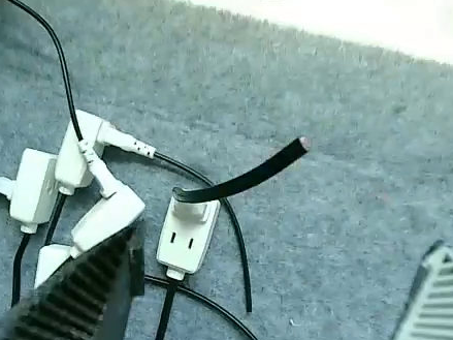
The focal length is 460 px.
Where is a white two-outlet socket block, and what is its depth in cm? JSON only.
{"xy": [186, 234], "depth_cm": 28.9}
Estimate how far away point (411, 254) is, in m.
0.277
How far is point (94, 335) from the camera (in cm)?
9.1
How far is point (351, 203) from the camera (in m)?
0.288
